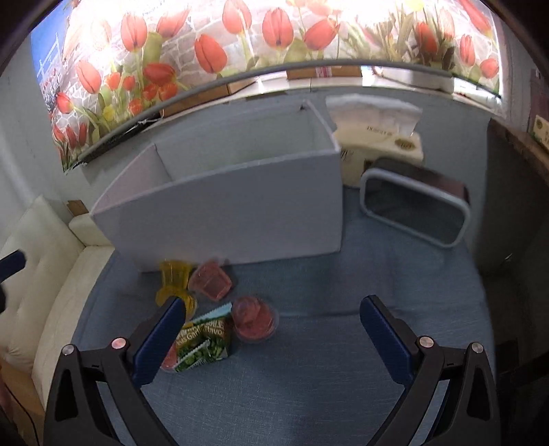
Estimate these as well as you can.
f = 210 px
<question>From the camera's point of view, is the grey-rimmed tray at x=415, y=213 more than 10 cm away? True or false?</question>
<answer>True</answer>
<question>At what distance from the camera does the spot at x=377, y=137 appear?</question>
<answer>23.1 cm</answer>
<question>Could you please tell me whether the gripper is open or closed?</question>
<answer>The gripper is open.</answer>
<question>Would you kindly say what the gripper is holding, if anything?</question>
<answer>The gripper doesn't appear to be holding anything.</answer>
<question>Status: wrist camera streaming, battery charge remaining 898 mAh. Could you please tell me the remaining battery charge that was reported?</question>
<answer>898 mAh</answer>
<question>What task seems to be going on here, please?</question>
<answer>Possibly sorting small objects into a box</answer>
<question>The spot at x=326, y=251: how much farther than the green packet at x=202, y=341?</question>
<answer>6.4 cm</answer>
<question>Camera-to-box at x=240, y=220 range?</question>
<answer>19.1 cm</answer>
